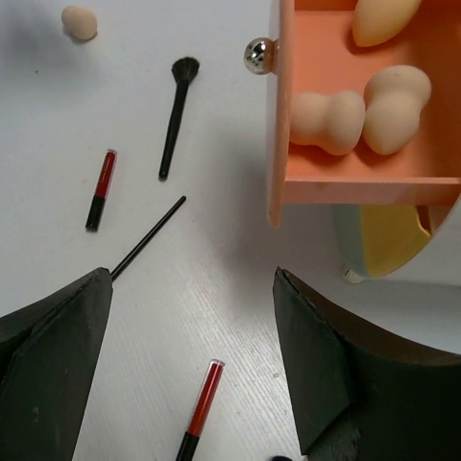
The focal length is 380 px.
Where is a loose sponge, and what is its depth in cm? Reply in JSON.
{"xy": [79, 21], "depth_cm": 51.7}
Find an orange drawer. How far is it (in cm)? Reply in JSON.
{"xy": [361, 163], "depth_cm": 24.2}
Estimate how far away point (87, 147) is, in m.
0.46
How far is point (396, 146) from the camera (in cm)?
23.0
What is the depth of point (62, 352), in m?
0.10
